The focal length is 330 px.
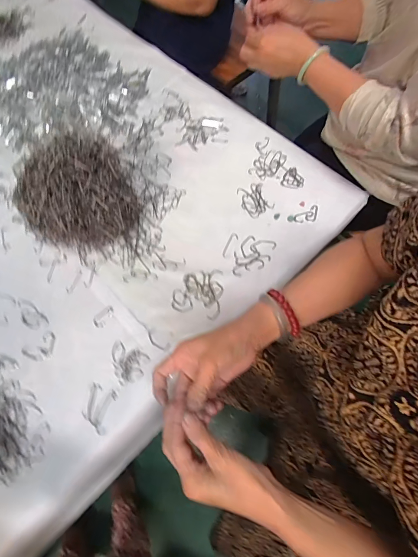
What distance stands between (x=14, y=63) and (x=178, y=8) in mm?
401

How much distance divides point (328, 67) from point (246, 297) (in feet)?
1.251

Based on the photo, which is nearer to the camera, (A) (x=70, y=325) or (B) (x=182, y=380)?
(B) (x=182, y=380)

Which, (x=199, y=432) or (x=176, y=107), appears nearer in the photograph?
(x=199, y=432)

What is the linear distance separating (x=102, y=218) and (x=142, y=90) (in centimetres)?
37.6

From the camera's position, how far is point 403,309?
0.262 m

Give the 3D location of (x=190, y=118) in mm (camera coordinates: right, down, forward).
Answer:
(-39, -335, 680)

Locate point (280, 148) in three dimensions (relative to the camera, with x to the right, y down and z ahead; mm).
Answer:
(140, -254, 636)

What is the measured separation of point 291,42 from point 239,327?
468 mm

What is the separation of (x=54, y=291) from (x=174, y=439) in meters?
0.341

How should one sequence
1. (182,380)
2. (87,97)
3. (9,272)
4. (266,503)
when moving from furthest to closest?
(87,97) → (9,272) → (182,380) → (266,503)

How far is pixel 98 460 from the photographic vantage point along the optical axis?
1.475 feet

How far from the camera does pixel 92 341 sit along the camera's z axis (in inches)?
20.18

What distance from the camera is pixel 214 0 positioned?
739 millimetres

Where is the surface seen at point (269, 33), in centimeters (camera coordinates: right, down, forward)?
(10.0, -40.3, 53.4)

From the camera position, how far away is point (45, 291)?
1.796 ft

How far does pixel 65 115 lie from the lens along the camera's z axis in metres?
0.674

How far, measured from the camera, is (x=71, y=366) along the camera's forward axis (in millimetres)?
501

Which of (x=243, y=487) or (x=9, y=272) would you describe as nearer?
(x=243, y=487)

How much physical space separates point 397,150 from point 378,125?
45mm

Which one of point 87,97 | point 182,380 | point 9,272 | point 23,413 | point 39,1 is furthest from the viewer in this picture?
point 39,1

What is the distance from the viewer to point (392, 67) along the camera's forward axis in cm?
47.6

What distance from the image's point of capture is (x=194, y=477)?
1.011 feet
